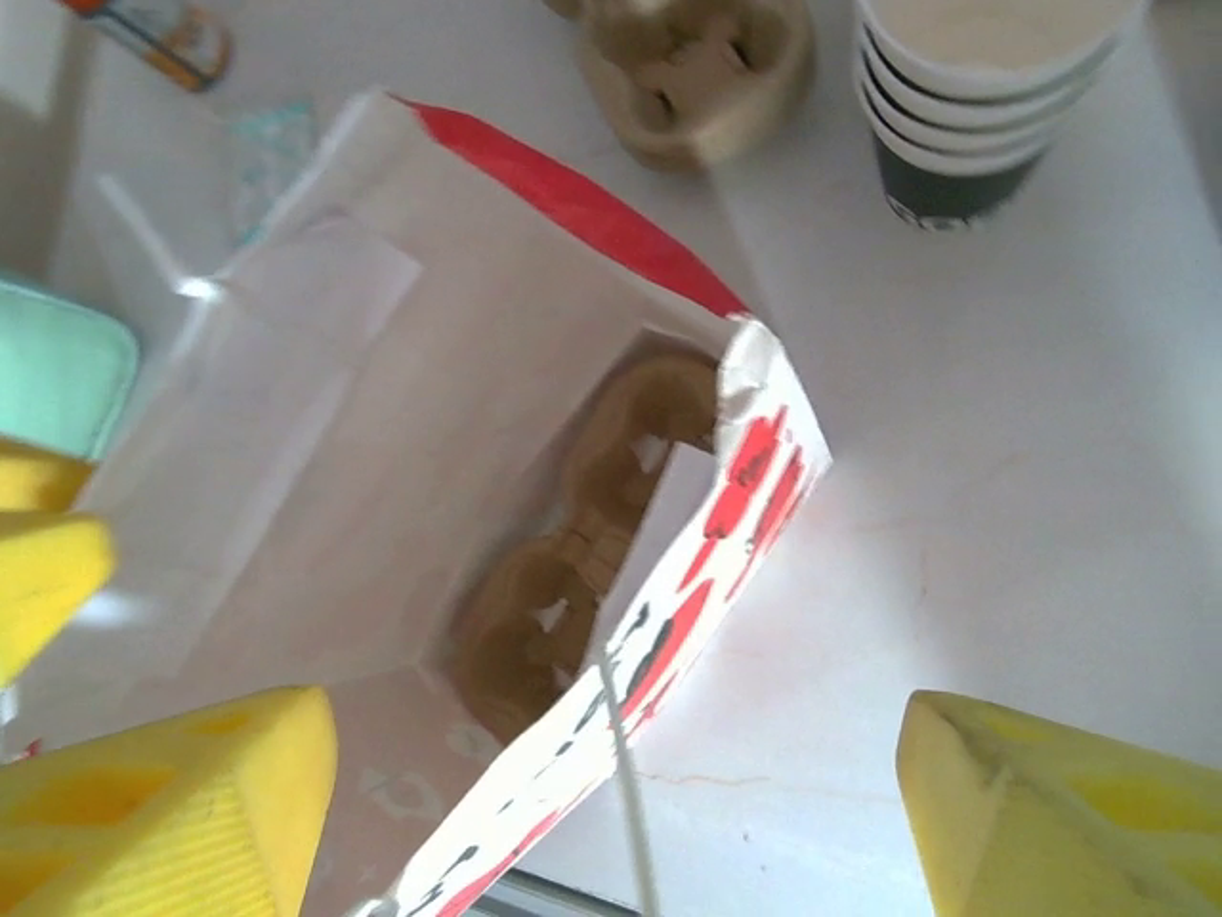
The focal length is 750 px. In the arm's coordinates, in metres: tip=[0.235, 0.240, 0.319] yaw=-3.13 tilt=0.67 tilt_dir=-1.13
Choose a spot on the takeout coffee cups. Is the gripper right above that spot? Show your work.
Takeout coffee cups: pixel (965, 106)
Where the gripper would land: (802, 601)
Offset right in the picture: about 0.068 m
Offset up in the picture: about 0.169 m
Picture right, in the arm's axes = (cos(yaw), sin(yaw)) = (cos(-3.13), sin(-3.13)) = (-1.000, -0.012)
Picture up, in the arm's axes = (-sin(yaw), cos(yaw)) = (0.012, -1.000)
Move = offset right * picture right + offset up * picture up = 0.068 * (-1.000, -0.012) + 0.169 * (0.012, -1.000) = (-0.066, -0.170) m
Target = tip + move = (0.235, 0.240) + (-0.066, -0.170) = (0.169, 0.070) m
Length of the move = sqrt((-0.066)^2 + (-0.170)^2) = 0.182 m
Lined up (within 0.02 m)? 0.182 >= 0.02, so no
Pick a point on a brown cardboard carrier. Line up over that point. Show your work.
Brown cardboard carrier: pixel (592, 516)
Where the gripper would land: (802, 601)
Offset right in the picture: about -0.101 m
Offset up in the picture: about 0.042 m
Picture right, in the arm's axes = (cos(yaw), sin(yaw)) = (cos(-3.13), sin(-3.13)) = (-1.000, -0.012)
Picture up, in the arm's axes = (-sin(yaw), cos(yaw)) = (0.012, -1.000)
Move = offset right * picture right + offset up * picture up = -0.101 * (-1.000, -0.012) + 0.042 * (0.012, -1.000) = (0.102, -0.041) m
Target = tip + move = (0.235, 0.240) + (0.102, -0.041) = (0.337, 0.199) m
Length of the move = sqrt(0.102^2 + (-0.041)^2) = 0.110 m
Lined up to begin with (within 0.02 m)? 0.110 >= 0.02, so no
